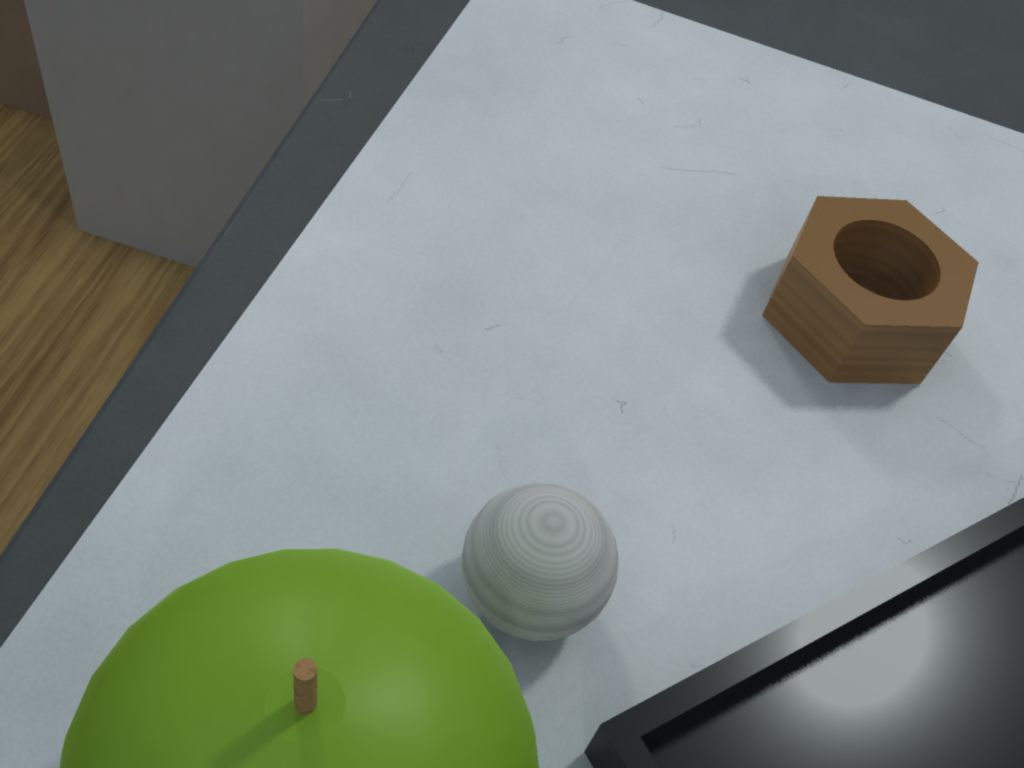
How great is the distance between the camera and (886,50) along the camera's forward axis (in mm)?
329

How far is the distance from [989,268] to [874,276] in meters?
0.037

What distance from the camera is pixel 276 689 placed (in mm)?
123

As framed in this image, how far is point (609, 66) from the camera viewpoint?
0.984 ft

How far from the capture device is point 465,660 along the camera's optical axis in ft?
0.441

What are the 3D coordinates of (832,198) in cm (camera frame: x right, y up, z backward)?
(7.4, 4.3, -24.8)

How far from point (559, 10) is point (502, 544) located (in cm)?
19.2

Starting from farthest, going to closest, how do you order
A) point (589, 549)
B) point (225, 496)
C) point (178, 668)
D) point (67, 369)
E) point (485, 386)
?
point (67, 369)
point (485, 386)
point (225, 496)
point (589, 549)
point (178, 668)

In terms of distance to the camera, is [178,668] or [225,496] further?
[225,496]

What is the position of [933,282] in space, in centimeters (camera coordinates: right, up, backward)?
(9.4, 2.3, -24.1)

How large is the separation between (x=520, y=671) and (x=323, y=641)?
0.069 metres

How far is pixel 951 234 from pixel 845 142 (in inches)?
1.54

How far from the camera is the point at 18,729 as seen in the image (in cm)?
17.1

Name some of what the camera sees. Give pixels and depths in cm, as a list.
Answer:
- nut (884,265): 25.4 cm

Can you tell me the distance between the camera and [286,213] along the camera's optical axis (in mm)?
251

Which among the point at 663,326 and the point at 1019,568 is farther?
the point at 663,326

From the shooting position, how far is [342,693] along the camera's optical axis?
123 mm

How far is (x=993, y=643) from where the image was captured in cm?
20.3
